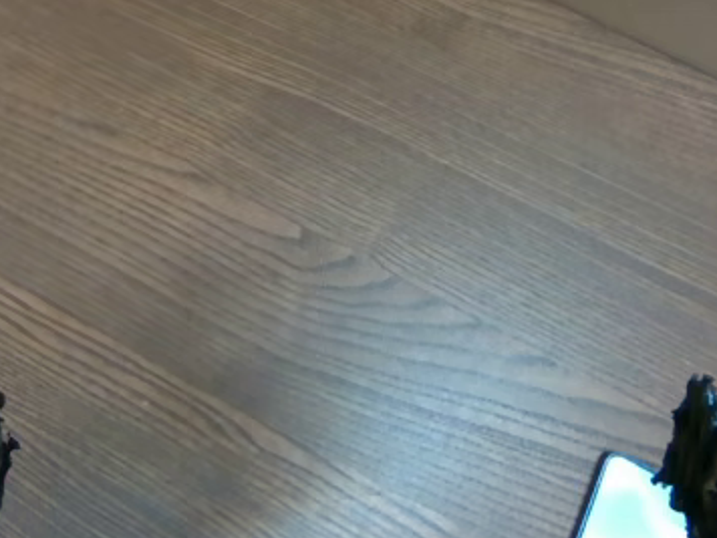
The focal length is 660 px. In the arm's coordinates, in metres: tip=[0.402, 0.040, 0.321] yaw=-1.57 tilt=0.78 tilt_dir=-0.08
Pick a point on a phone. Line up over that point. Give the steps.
Phone: at (631, 532)
Where the gripper would land: (270, 422)
Gap right in the picture ≈ 0.219 m
Gap up in the picture ≈ -0.062 m
Picture right, in the arm's axes = (cos(yaw), sin(yaw)) = (cos(-1.57), sin(-1.57)) = (0.001, -1.000)
Picture up, in the arm's axes = (-sin(yaw), cos(yaw)) = (1.000, 0.001)
Move = gap right × picture right + gap up × picture up = 0.219 × (0.001, -1.000) + (-0.062) × (1.000, 0.001) = (-0.062, -0.219) m
Target = tip + move = (0.402, 0.040) + (-0.062, -0.219) = (0.340, -0.179) m
Distance to move = √((-0.062)² + (-0.219)²) = 0.228 m
Lined up before moving (within 0.02 m)? 0.228 ≥ 0.02, so no
